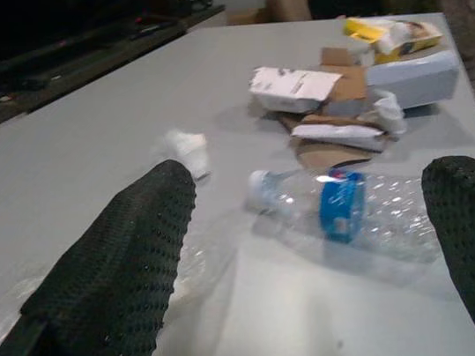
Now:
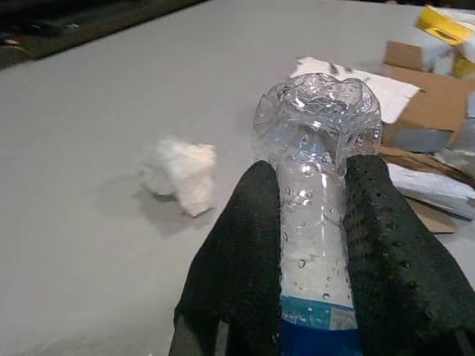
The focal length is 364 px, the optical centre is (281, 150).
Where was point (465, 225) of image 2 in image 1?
[377, 155]
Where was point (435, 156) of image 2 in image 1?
[358, 117]
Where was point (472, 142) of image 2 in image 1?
[373, 100]
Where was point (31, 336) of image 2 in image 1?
hidden
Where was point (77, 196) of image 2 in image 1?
[111, 184]
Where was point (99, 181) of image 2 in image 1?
[123, 173]
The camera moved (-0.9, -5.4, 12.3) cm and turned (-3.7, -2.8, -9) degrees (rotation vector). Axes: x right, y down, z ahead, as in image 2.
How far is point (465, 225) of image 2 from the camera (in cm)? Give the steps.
Same point in image 1: (377, 155)
Lens distortion: small
With the camera's turn undone = (377, 155) rotated by (3.7, 2.8, 9) degrees = (396, 148)
Parallax in y = 148 − 225 = -77 px
Pixels from centre = 148 − 150 = -2 px
Depth = (focal length × move down − pixels from centre × move ahead) ÷ parallax = (364 × (-5.4) − (-2) × 12.3) ÷ (-77) = (-1965.6 − (-24.6)) ÷ (-77) = -1941 ÷ (-77) = 25.2 cm
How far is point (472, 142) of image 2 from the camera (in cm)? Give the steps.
Same point in image 1: (373, 100)
Lens distortion: small
With the camera's turn undone = (373, 100) rotated by (3.7, 2.8, 9) degrees = (402, 92)
Parallax in x = 402 − 472 = -70 px
Pixels from centre = 402 − 281 = 121 px
Depth = (focal length × move right − pixels from centre × move ahead) ÷ parallax = (364 × (-0.9) − 121 × 12.3) ÷ (-70) = (-327.6 − 1488.3) ÷ (-70) = -1815.9 ÷ (-70) = 25.9 cm
